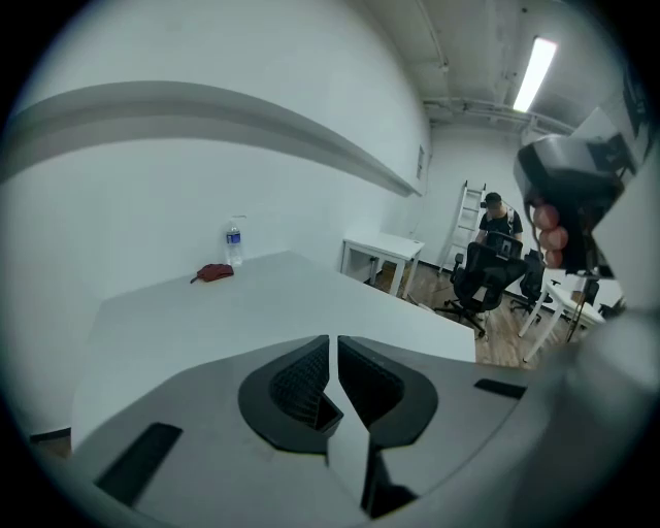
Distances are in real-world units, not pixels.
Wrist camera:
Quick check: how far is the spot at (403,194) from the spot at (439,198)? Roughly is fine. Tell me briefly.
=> Looks like 3 feet.
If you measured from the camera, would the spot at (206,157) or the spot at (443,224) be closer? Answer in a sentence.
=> The spot at (206,157) is closer.
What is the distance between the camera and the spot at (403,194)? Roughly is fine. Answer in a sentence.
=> The spot at (403,194) sits about 6 feet away.
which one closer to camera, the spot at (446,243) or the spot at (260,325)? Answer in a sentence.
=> The spot at (260,325) is closer.
